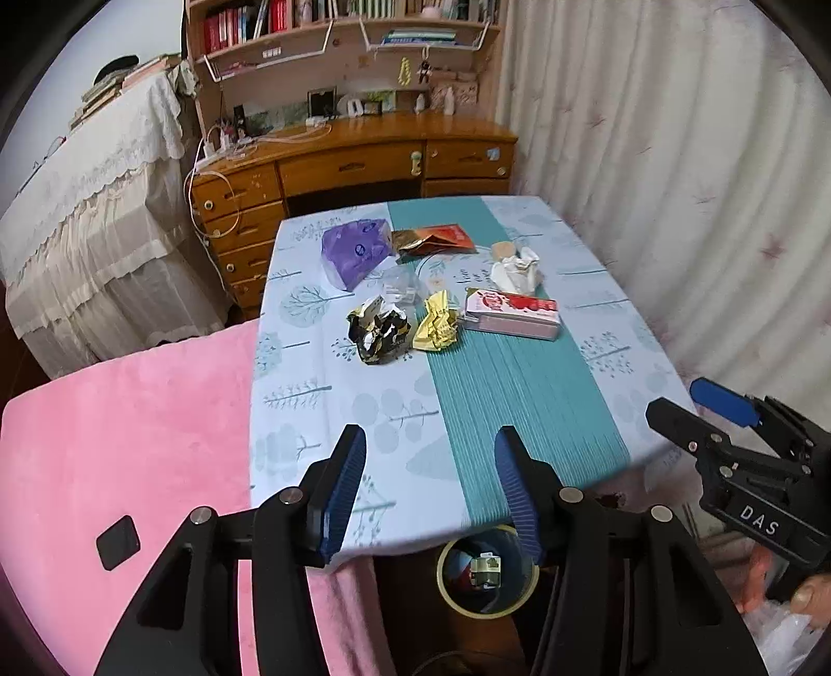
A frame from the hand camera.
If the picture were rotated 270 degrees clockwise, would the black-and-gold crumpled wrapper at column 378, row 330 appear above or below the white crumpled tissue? below
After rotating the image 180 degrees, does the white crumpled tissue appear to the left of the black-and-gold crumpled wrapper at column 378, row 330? yes
